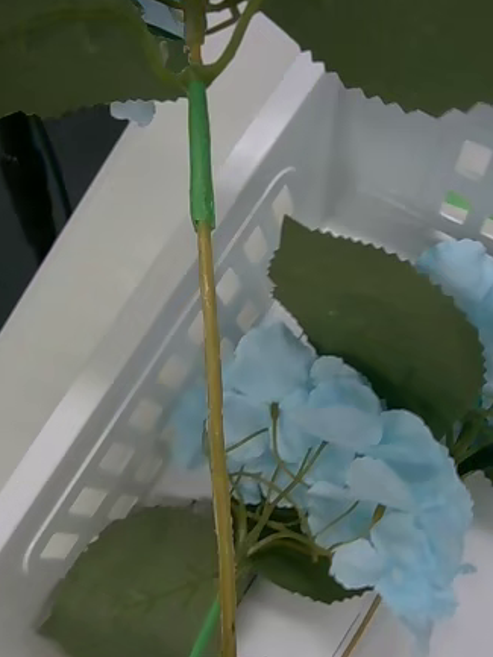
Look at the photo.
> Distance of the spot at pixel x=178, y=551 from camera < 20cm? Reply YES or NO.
NO
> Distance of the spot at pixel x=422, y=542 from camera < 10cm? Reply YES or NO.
NO
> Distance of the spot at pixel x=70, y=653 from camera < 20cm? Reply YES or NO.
NO
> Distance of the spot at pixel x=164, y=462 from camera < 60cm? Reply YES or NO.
YES
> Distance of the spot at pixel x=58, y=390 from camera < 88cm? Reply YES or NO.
YES
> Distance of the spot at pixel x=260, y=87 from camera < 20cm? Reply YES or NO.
NO
